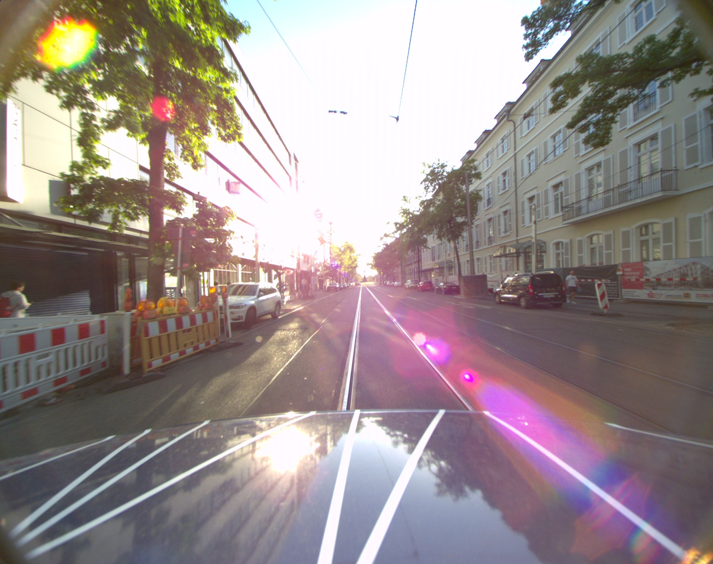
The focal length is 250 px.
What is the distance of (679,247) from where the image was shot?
10.8 m

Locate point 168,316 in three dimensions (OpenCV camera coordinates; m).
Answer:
(-3.82, 0.64, 5.06)

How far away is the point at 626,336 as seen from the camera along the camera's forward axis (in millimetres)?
6736

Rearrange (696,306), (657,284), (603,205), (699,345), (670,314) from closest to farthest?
(699,345) < (670,314) < (696,306) < (657,284) < (603,205)

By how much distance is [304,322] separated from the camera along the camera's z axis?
10.9 m

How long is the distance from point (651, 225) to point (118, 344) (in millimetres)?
19986

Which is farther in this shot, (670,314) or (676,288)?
(676,288)

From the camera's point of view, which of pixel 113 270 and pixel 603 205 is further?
pixel 603 205

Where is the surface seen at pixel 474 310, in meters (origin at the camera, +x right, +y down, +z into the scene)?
(5.95, 1.29, 12.74)

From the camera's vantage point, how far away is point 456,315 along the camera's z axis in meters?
11.1

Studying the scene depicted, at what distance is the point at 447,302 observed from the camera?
56.7 feet

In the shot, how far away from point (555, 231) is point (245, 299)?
20413 millimetres

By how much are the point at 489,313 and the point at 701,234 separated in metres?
8.57

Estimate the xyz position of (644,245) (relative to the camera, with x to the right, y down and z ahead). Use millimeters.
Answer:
(14170, -1933, 12386)

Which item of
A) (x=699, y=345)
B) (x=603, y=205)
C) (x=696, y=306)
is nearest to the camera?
(x=699, y=345)

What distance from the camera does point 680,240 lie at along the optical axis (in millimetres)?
10801

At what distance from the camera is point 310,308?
668 inches

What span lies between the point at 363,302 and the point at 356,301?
5.55 feet

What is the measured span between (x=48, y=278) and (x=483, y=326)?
1401 cm

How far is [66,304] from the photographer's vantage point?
8.20 m

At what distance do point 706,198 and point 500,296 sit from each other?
8.36 m

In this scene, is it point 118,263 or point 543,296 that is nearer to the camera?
point 118,263

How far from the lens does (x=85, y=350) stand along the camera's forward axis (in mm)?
4278
